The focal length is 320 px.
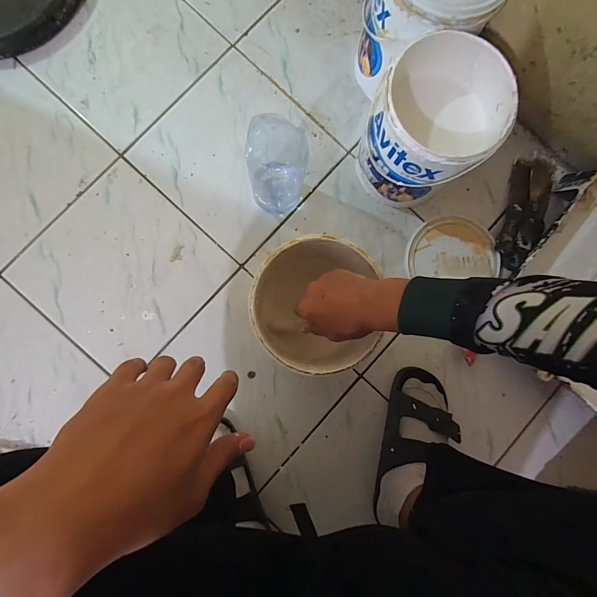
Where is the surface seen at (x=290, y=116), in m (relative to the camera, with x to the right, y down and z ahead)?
(-0.016, -0.352, 0.611)

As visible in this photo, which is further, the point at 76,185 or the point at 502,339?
the point at 76,185

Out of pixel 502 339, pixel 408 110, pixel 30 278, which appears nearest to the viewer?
pixel 502 339

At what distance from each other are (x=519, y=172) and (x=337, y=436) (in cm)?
62.8

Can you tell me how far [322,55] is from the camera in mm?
624

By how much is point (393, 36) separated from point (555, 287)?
469mm

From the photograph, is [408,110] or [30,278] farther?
[30,278]

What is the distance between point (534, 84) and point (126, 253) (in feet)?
2.673

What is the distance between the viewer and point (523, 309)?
238mm

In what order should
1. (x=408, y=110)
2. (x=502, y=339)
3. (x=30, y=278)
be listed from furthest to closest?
1. (x=30, y=278)
2. (x=408, y=110)
3. (x=502, y=339)

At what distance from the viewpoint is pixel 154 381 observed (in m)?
0.216

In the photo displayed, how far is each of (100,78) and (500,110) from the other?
0.696 m

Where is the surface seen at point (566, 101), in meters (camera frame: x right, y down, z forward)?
(0.486, -0.358, 0.575)

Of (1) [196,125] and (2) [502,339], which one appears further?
(1) [196,125]

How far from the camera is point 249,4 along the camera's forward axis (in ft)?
2.040

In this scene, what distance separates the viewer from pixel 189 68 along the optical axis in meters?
0.608

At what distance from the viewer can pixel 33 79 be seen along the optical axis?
1.923 ft

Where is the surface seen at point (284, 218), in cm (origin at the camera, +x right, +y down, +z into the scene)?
(-2.7, -15.2, 60.2)

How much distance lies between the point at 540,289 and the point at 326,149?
1.599 ft

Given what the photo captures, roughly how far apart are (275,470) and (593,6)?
0.877 metres

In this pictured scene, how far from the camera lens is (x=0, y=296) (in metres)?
0.562

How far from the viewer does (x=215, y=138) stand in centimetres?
60.0

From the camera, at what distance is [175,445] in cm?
18.6
